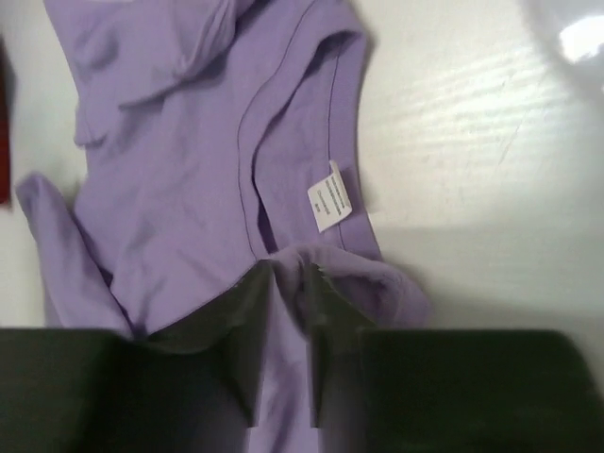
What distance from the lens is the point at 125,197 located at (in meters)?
0.31

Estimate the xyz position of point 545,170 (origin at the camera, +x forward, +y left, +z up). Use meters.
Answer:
(0.142, -0.095, 0.024)

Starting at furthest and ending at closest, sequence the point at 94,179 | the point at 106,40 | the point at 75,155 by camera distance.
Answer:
1. the point at 75,155
2. the point at 94,179
3. the point at 106,40

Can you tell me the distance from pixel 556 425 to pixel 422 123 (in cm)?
15.9

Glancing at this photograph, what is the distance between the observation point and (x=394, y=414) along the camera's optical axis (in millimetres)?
30

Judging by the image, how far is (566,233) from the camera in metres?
0.14

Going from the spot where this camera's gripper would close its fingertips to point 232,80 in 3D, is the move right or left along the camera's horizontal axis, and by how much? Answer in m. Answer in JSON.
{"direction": "left", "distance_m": 0.036}

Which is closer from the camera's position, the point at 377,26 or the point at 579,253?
the point at 579,253

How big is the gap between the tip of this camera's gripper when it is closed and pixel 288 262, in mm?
11

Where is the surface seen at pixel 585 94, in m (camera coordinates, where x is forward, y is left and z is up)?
(0.132, -0.103, 0.050)

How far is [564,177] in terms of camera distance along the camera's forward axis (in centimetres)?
13.8

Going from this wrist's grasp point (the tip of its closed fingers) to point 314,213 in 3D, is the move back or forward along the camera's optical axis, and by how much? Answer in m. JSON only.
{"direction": "forward", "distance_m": 0.044}

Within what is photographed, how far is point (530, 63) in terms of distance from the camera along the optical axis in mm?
141

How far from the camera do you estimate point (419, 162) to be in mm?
173

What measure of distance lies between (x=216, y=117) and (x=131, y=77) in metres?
0.09

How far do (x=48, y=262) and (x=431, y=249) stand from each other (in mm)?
335

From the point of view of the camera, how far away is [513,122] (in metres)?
0.15

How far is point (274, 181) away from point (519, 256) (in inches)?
4.99

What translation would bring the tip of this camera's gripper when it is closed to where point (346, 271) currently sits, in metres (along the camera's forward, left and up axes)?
(0.024, -0.027, -0.002)

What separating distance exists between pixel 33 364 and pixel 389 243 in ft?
0.55

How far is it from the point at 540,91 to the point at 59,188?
49.0 cm

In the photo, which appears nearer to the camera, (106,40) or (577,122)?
(577,122)

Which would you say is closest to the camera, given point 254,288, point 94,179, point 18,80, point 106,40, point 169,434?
point 169,434

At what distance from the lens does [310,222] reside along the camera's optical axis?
19.9 centimetres

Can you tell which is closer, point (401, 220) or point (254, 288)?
point (254, 288)

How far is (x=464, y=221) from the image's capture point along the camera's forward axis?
0.534 ft

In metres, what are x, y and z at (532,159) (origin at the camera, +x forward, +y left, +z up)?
(0.144, -0.091, 0.028)
